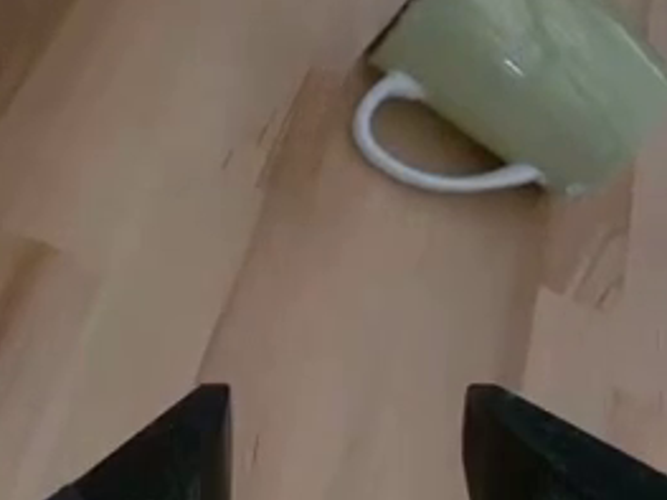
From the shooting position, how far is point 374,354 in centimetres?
35.5

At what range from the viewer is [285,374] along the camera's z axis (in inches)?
13.20

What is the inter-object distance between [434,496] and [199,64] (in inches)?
8.66

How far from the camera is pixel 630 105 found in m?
0.37

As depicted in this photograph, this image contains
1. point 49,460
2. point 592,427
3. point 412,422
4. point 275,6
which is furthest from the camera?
point 275,6

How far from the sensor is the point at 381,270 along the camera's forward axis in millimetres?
373

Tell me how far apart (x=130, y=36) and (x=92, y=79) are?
3.2 centimetres

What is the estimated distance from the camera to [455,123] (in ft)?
1.30

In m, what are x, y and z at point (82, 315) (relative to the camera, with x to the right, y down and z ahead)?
(-0.098, 0.026, 0.314)

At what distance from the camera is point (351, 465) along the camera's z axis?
329 mm

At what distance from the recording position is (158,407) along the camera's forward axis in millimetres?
310

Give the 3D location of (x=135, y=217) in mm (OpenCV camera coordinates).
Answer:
(-83, -14, 340)

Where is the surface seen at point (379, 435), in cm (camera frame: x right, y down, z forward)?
(1.8, 7.7, 33.9)

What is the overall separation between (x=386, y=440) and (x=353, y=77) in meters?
0.18

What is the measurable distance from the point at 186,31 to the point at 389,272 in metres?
0.15

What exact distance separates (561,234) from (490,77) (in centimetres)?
10.0

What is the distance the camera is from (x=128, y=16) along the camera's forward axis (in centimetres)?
38.1

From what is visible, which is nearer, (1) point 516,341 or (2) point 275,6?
(1) point 516,341

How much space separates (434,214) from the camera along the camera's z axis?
0.40 meters

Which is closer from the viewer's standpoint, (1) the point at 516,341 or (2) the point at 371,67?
(1) the point at 516,341

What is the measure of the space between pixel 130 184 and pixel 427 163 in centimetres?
14.7

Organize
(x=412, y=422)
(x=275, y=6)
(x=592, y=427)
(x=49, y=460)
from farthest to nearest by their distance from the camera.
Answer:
(x=275, y=6) > (x=592, y=427) > (x=412, y=422) > (x=49, y=460)

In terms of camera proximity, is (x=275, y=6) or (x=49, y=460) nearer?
(x=49, y=460)
